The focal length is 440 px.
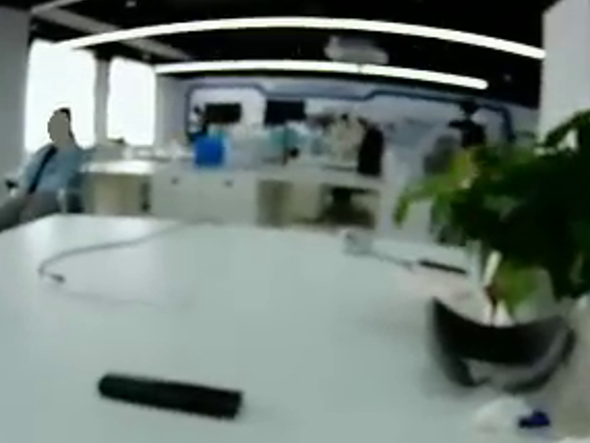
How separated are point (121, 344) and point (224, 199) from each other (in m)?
2.381

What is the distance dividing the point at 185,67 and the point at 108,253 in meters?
5.031

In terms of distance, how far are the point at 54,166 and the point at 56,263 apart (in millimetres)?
2151

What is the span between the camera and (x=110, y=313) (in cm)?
58.1

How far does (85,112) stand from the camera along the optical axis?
4933 mm

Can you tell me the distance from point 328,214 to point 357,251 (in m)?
2.852

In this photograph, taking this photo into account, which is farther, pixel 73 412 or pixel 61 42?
pixel 61 42

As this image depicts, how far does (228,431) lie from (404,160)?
10.719 ft

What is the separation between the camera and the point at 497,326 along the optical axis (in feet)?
1.580

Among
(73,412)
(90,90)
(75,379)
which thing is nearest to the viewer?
(73,412)

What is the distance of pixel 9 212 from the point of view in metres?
2.425

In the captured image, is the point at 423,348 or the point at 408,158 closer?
the point at 423,348

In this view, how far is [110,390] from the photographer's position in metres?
0.380

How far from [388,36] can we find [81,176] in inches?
151.87

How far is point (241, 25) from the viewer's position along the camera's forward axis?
4787 mm

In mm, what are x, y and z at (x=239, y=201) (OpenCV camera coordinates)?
(-360, -129, 2822)

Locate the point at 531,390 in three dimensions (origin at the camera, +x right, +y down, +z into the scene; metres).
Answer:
(0.256, 0.174, 0.397)

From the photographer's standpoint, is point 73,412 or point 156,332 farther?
point 156,332

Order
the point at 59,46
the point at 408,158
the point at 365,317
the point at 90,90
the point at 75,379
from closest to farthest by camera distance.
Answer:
the point at 75,379, the point at 365,317, the point at 408,158, the point at 59,46, the point at 90,90

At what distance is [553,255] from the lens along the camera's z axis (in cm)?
42.1

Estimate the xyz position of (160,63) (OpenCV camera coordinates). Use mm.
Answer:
(-1775, -2162, 5421)

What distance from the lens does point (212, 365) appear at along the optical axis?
460 mm

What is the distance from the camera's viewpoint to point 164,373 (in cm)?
43.6
